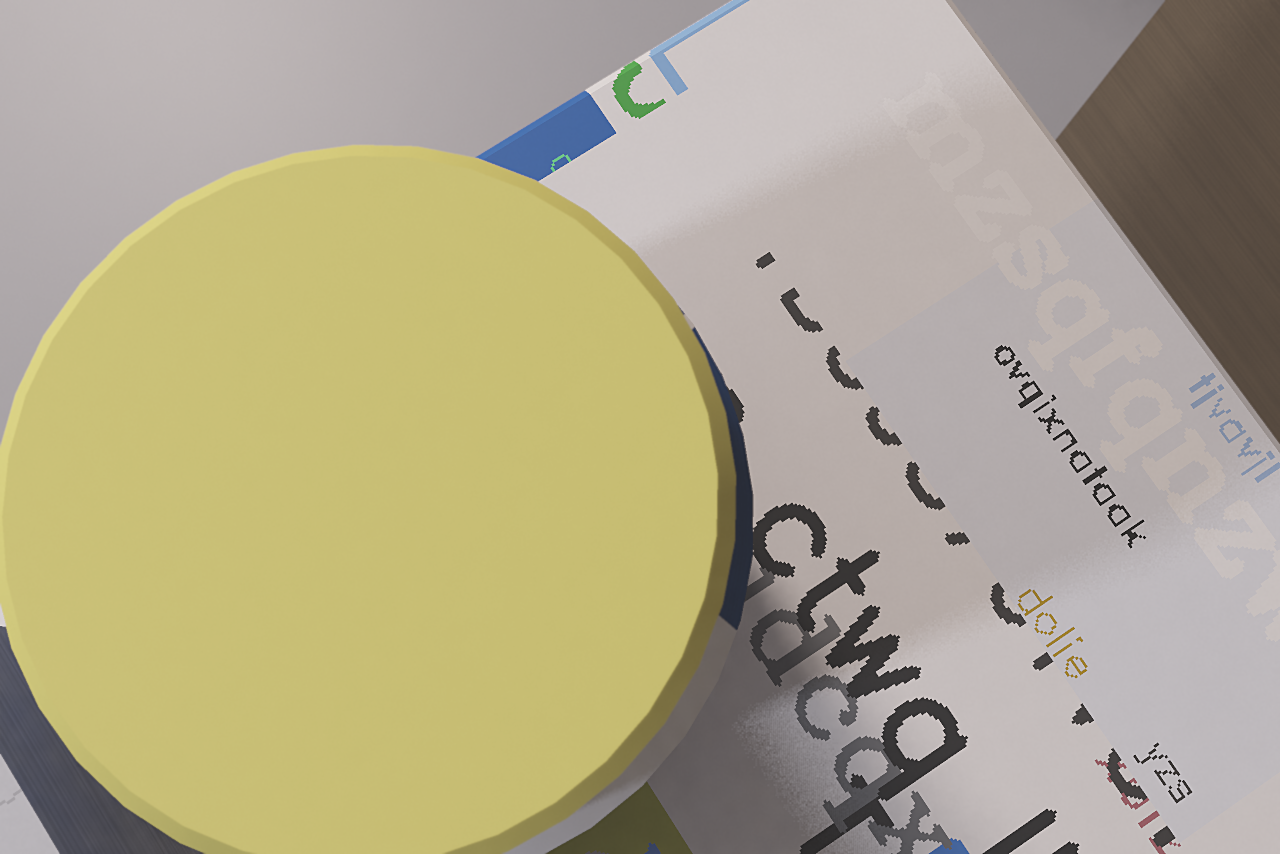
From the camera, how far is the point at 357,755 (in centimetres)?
13.8

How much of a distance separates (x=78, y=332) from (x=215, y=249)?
0.016m

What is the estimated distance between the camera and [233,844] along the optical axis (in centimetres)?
13.6

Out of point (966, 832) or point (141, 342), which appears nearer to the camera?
point (141, 342)

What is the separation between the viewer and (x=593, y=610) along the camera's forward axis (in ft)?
0.460

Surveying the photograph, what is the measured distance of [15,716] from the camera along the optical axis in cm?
18.5

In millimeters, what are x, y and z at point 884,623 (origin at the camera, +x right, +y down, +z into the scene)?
(44, 35, 252)

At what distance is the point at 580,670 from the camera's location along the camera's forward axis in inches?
5.48

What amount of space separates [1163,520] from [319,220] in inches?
6.78

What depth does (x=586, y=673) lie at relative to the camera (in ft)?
0.456

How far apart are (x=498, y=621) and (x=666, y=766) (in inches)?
4.58

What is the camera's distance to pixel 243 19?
3.256 ft

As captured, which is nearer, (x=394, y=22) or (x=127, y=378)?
(x=127, y=378)

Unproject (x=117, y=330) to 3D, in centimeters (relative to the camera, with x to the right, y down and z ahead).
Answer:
(-5.4, -1.0, 14.5)

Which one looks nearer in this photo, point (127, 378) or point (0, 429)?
point (127, 378)

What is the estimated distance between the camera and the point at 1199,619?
252 mm

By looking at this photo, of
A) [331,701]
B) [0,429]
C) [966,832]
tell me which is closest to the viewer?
[331,701]

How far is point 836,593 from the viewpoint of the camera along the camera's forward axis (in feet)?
0.829

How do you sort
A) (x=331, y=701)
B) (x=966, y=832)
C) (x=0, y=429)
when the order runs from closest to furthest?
1. (x=331, y=701)
2. (x=966, y=832)
3. (x=0, y=429)

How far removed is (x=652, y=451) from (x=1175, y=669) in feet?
0.488

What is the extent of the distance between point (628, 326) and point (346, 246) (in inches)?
1.20

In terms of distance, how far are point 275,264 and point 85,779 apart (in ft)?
0.293

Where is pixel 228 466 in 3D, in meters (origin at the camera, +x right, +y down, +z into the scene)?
(-0.042, 0.004, 0.143)
